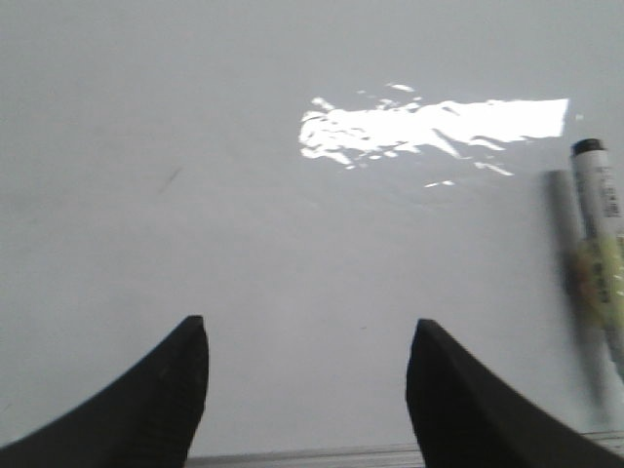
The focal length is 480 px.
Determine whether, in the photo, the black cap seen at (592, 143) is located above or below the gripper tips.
Above.

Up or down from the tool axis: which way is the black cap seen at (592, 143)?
up

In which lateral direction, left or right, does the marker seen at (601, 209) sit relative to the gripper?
right

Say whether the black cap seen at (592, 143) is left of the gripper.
Nope.

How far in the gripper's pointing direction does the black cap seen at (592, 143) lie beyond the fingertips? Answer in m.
0.138

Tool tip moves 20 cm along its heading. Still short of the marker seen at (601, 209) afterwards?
Nope.

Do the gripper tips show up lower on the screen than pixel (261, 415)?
Nope.

